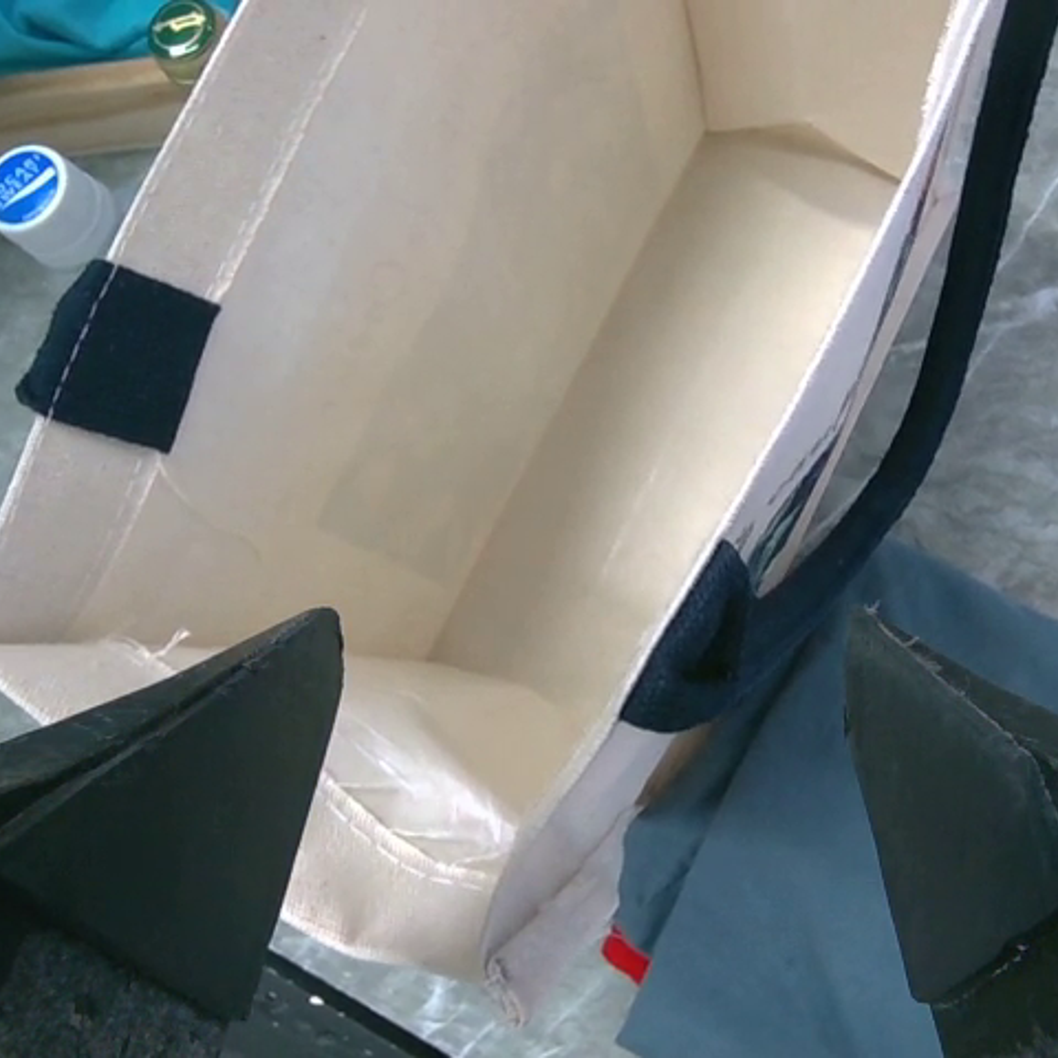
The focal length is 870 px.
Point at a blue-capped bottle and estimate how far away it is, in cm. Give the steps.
Location: (38, 199)
Opposite edges: (22, 245), (76, 168)
Span in pixels = √((76 − 22)² + (245 − 168)²) = 94 px
True span ≈ 2.9 cm
Depth = focal length × true span ÷ span in pixels = 870 × 2.9 ÷ 94 = 26.8 cm
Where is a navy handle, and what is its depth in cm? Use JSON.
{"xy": [728, 638], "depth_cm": 16.5}
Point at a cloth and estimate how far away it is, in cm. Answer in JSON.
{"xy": [754, 902], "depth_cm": 33.7}
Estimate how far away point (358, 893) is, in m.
0.17
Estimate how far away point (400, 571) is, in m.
0.36
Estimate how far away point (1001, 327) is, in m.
0.42
